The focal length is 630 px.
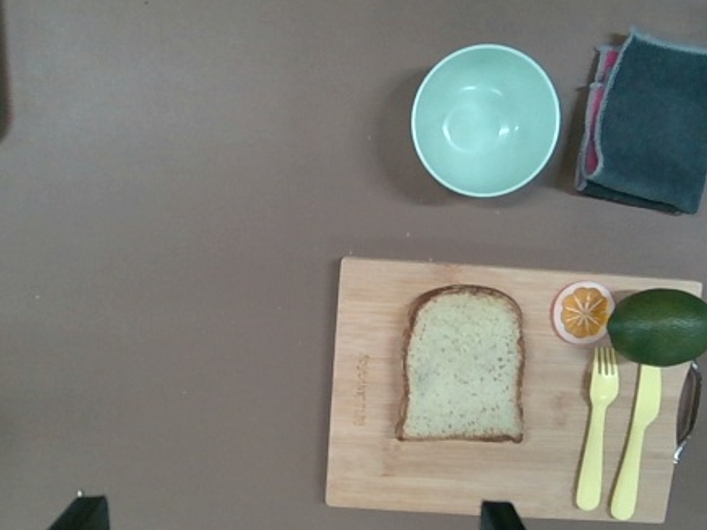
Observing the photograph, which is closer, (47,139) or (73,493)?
(47,139)

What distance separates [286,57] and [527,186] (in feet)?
0.80

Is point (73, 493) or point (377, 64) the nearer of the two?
point (377, 64)

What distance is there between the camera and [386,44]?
1.834 ft

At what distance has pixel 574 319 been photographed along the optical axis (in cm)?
57.0

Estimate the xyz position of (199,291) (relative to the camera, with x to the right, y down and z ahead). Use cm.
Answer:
(-14.3, 2.5, 58.0)

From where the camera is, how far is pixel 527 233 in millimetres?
579

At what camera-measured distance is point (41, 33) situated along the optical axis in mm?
552

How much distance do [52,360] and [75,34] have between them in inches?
11.68

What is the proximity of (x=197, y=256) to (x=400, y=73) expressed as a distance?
245 millimetres

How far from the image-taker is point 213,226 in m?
0.57

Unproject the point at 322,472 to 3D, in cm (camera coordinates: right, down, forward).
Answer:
(-3.0, 20.1, 60.1)

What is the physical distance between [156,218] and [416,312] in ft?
0.82

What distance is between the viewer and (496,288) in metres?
0.57

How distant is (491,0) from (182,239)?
346 millimetres

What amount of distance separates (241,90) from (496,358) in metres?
0.33

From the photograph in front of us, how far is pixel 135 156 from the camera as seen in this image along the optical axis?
1.855ft

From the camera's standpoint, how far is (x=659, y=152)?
55.2cm

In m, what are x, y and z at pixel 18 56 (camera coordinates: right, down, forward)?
(-0.296, -0.185, 0.553)

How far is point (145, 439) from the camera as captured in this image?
0.59 metres
